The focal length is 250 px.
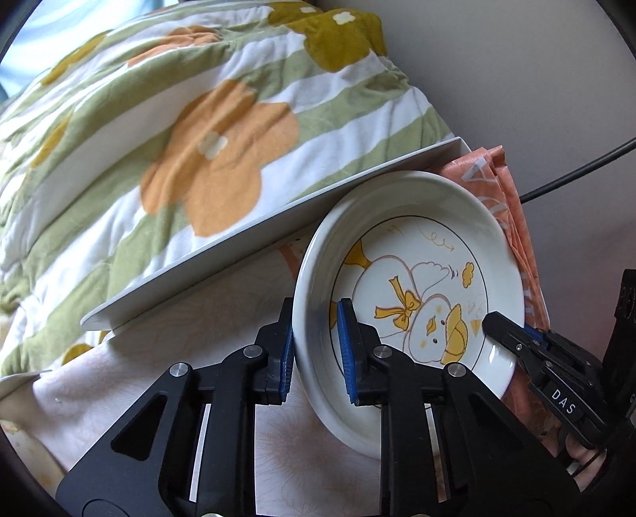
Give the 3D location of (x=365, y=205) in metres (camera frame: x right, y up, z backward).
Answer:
(0.027, 0.022, -0.134)

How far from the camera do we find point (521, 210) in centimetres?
13.0

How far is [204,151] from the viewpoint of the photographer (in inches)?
13.18

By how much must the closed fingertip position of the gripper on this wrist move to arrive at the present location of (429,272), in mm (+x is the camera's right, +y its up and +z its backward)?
(74, 17, -19)

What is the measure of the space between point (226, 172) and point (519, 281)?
37.4 centimetres

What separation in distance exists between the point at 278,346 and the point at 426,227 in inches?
4.76

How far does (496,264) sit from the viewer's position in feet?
0.482

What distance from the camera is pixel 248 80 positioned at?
362mm

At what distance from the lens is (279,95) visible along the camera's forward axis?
388mm

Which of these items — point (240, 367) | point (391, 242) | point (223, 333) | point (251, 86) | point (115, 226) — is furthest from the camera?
point (251, 86)

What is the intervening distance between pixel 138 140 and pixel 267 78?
25.7 cm

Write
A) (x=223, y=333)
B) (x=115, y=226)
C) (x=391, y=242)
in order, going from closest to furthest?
(x=223, y=333) → (x=391, y=242) → (x=115, y=226)

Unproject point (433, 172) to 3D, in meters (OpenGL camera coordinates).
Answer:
(0.082, 0.051, -0.156)

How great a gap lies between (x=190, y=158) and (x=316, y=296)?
12.96 inches

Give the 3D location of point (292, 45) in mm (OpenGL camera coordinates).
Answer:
(-53, 418, -387)

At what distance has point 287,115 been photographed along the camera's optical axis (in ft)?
1.272

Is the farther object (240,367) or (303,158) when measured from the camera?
(303,158)

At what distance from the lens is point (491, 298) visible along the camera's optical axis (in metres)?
0.150

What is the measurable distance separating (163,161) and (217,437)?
392 mm

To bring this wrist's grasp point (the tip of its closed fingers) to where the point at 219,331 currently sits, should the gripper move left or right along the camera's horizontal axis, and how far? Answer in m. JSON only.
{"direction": "left", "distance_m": 0.050}

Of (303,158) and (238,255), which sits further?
(303,158)

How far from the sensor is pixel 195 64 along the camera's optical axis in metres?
0.304

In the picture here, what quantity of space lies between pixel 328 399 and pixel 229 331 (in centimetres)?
5.9

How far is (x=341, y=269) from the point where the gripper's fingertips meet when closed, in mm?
25

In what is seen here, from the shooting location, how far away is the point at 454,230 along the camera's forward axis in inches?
6.08

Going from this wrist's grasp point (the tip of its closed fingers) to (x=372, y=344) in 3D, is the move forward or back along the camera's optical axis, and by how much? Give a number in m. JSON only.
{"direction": "back", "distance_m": 0.045}

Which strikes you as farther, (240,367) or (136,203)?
(136,203)
